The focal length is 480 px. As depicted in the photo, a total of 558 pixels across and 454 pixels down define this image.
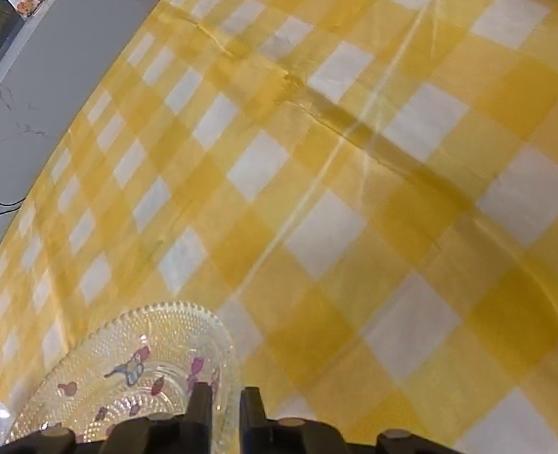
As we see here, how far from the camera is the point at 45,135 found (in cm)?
147.2

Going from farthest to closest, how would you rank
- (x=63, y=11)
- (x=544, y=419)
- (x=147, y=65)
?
(x=63, y=11) → (x=147, y=65) → (x=544, y=419)

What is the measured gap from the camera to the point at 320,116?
22.2 cm

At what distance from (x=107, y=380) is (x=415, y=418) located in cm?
11.2

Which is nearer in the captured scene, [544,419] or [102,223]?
[544,419]

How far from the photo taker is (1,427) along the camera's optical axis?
30.8 centimetres

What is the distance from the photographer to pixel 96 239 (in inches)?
12.37

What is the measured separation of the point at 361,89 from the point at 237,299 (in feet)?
0.363

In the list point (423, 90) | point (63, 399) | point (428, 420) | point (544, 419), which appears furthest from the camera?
point (423, 90)

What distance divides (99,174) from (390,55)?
23.2 centimetres

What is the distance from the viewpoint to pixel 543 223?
0.468ft

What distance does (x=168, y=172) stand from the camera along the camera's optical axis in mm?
284

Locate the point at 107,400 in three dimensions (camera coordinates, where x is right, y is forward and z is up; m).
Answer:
(-0.063, 0.164, -0.064)

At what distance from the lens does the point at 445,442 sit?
0.136 meters

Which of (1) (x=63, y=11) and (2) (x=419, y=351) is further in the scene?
(1) (x=63, y=11)

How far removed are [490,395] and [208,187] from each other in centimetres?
17.5

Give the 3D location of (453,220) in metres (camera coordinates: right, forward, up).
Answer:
(0.061, 0.163, 0.003)

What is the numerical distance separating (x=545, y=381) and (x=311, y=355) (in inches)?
3.46

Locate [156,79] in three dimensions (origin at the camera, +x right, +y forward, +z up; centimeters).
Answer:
(-8.8, 34.2, 11.1)

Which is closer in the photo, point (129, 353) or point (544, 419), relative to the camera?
point (544, 419)

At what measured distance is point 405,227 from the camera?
0.573ft

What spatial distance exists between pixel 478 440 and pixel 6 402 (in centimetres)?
35.0

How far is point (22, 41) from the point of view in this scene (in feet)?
4.288
